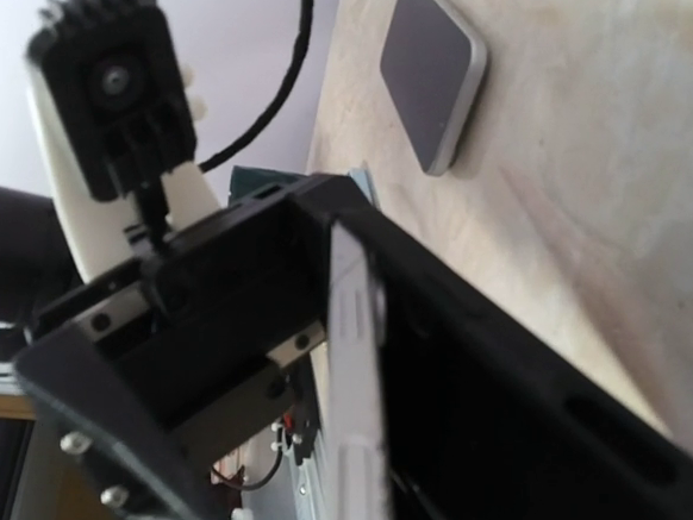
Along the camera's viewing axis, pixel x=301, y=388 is 0.56 metres out.
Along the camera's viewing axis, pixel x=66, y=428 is 0.14 metres out.
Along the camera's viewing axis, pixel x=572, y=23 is 0.20 metres out.
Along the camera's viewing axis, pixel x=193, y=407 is 0.18 metres out.
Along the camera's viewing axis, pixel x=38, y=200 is 0.23 metres out.
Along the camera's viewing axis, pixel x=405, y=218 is 0.35 metres out.
